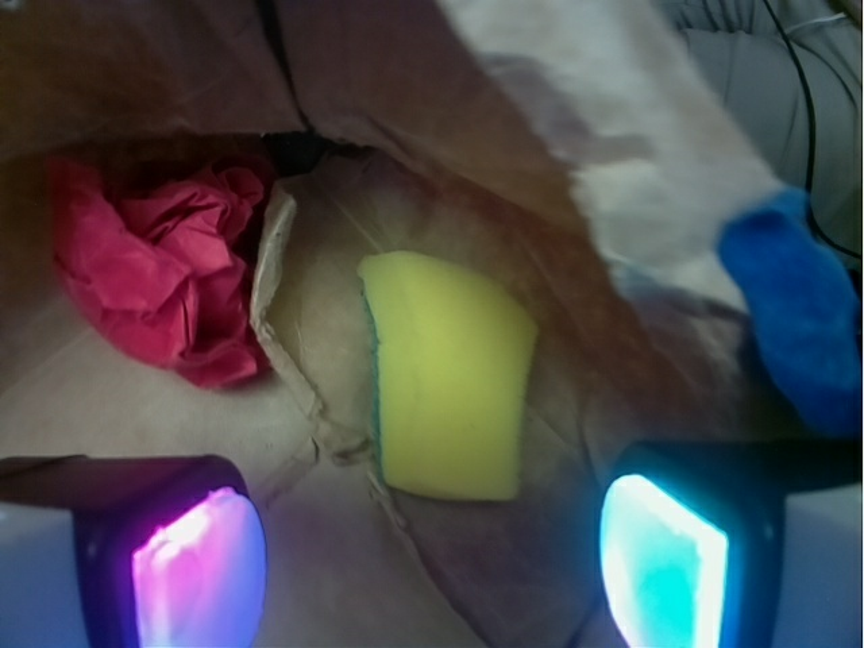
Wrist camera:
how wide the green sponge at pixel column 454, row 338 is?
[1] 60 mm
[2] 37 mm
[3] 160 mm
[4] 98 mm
2
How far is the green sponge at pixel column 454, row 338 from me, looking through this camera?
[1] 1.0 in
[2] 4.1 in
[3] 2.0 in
2
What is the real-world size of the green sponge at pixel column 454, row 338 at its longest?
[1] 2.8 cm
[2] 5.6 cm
2
